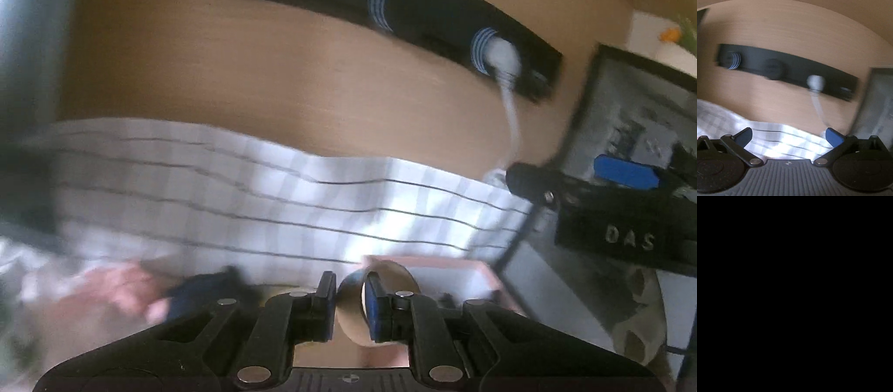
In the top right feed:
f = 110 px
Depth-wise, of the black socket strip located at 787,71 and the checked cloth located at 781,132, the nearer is the black socket strip.
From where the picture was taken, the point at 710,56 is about 325 millimeters away.
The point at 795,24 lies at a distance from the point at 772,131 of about 358 millimeters.
